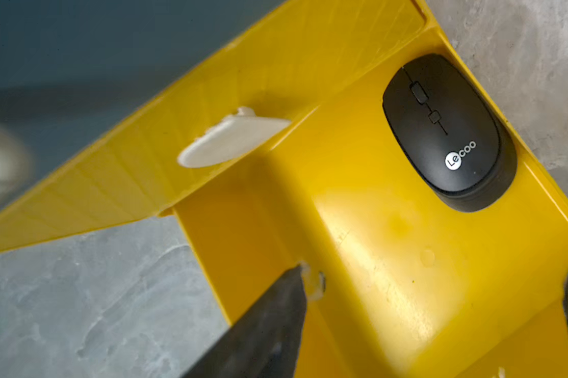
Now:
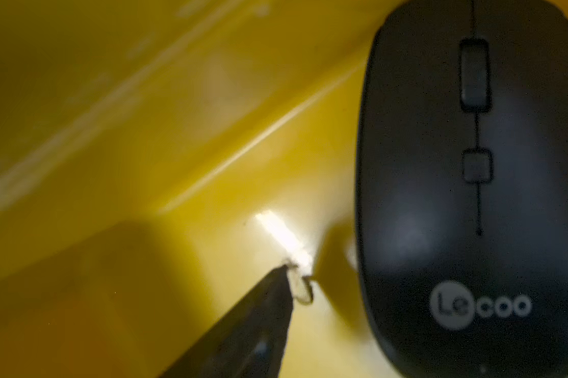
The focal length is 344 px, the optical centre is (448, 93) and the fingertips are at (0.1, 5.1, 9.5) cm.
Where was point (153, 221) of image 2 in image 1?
[268, 154]
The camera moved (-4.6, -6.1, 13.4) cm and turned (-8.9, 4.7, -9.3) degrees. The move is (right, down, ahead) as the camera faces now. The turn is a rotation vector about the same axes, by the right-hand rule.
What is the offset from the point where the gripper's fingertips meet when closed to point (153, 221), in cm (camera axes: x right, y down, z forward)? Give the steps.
Match in image 1: (268, 154)
Lens distortion: small
Without the rotation = (268, 154) rotated by (8.9, -4.7, 9.3) degrees = (229, 69)
Shift in y = 69 - 221 = -152 px
Pixels from centre = 69 - 93 = -24 px
Depth = (focal length · move down - pixels from centre · move ahead) / shift = (344 · (-6.1) - (-24) · 13.4) / (-152) = (-2098.4 - (-321.6)) / (-152) = -1776.8 / (-152) = 11.7 cm
Right of the camera ≈ -10.1 cm
Down from the camera ≈ 4.1 cm
Offset = (right, down, depth) - fingertips = (-10.1, 4.1, 11.7) - (0.1, 5.1, 9.5) = (-10.2, -1.0, 2.2) cm
If I closed now, would that point be between the fingertips? no
